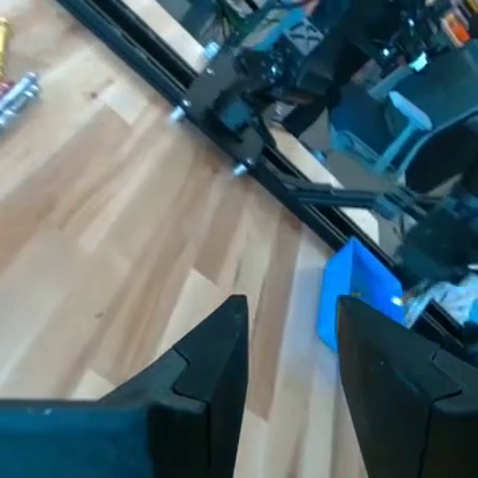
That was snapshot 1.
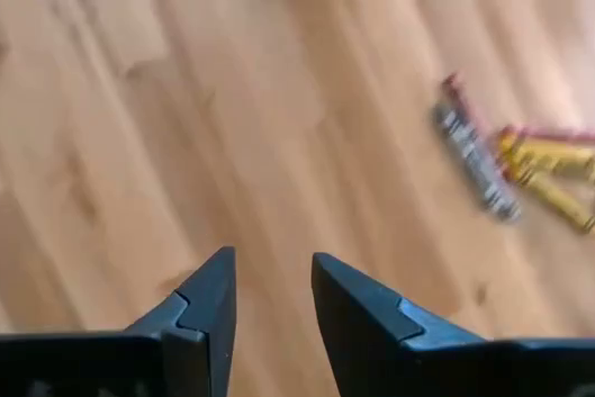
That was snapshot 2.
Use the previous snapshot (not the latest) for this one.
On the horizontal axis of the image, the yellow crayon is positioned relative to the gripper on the left.
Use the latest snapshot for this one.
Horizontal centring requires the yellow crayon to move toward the left.
